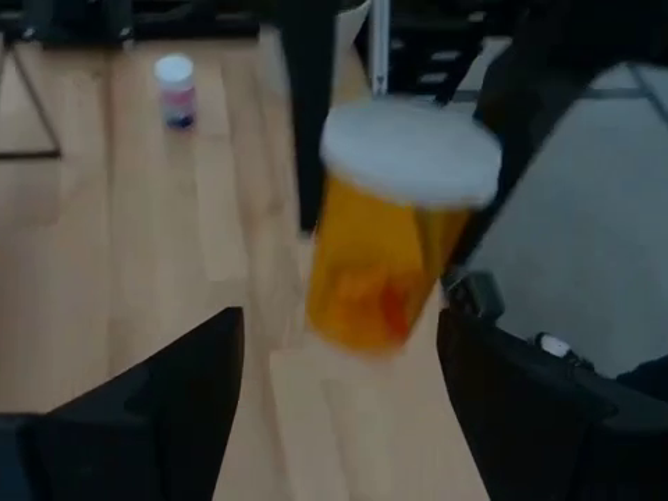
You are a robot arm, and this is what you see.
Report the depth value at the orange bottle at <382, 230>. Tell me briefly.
The orange bottle at <382, 230> sits about 11.2cm away.
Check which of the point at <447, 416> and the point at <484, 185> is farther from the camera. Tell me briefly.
My answer is the point at <447, 416>.
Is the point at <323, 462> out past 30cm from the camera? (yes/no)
Yes.
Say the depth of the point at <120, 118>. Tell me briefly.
The depth is 51.3cm.
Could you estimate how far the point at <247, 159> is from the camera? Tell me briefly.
About 52.3cm from the camera.
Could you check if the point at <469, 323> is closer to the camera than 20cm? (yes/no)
Yes.
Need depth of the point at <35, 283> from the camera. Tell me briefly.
It's roughly 40.3cm from the lens.
